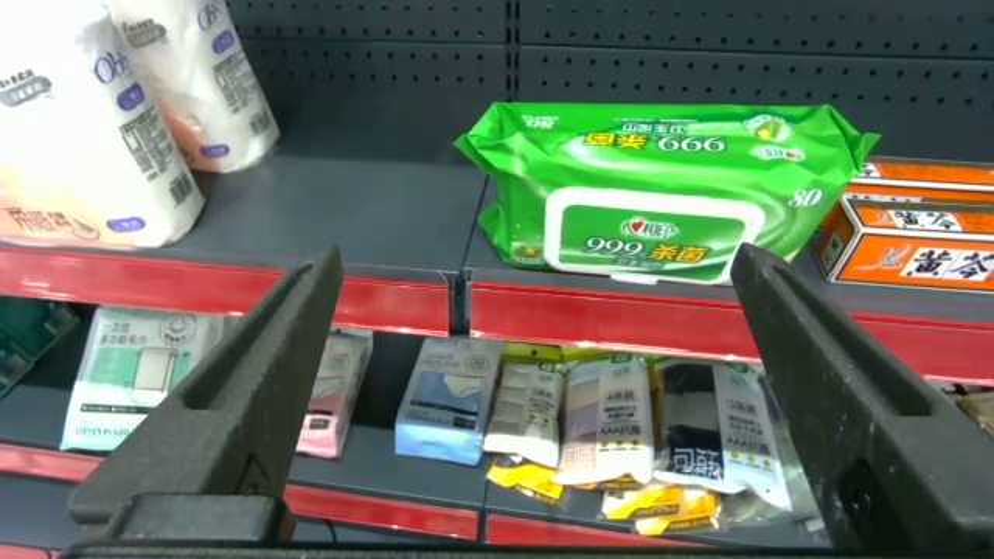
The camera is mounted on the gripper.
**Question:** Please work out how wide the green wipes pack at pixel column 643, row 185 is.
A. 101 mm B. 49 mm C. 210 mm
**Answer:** A. 101 mm

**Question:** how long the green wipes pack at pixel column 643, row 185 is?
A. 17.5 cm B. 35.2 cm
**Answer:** A. 17.5 cm

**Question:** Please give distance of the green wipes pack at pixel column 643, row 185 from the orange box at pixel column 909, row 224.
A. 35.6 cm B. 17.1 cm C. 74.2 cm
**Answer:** B. 17.1 cm

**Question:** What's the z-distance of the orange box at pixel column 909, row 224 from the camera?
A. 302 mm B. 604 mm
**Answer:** A. 302 mm

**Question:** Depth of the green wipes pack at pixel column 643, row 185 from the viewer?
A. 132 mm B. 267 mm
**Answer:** B. 267 mm

